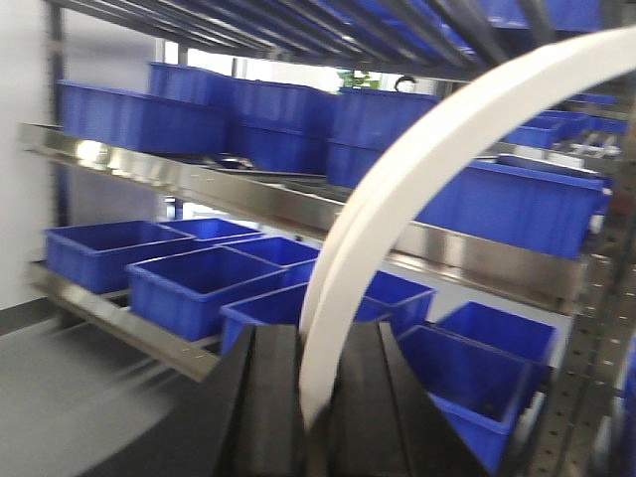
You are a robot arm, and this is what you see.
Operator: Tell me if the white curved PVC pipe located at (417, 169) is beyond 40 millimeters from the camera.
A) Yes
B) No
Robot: A
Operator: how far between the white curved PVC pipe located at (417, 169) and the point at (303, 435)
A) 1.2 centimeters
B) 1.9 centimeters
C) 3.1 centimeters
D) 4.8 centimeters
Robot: D
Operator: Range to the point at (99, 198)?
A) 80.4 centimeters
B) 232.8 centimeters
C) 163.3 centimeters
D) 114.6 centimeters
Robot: B
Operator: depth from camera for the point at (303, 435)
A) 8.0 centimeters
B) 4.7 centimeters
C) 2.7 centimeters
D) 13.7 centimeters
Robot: A
